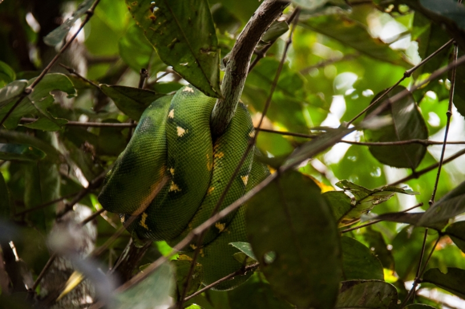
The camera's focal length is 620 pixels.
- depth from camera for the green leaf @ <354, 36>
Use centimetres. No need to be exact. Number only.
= 82
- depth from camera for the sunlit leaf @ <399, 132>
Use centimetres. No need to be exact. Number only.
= 69
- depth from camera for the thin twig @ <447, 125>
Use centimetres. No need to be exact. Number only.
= 60
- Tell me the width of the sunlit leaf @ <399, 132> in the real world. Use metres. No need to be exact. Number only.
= 0.07
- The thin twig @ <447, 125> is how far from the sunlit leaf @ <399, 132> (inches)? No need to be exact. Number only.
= 4
